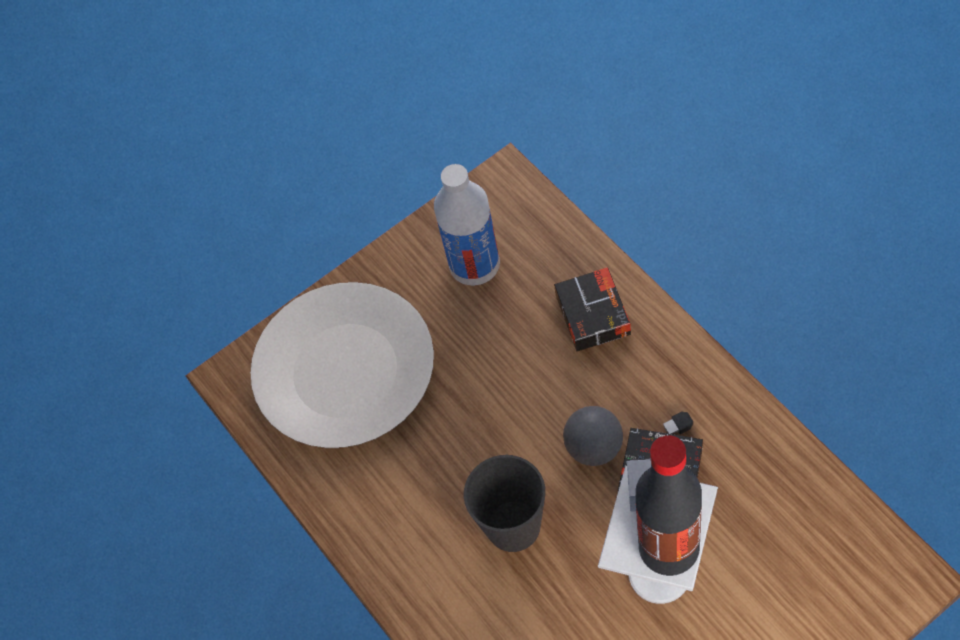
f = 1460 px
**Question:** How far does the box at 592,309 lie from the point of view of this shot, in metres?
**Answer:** 1.71 metres

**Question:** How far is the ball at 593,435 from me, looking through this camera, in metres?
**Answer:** 1.60 metres

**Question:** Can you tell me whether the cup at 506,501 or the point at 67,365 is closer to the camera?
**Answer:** the cup at 506,501

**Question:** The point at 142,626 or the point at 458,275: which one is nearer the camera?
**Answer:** the point at 458,275

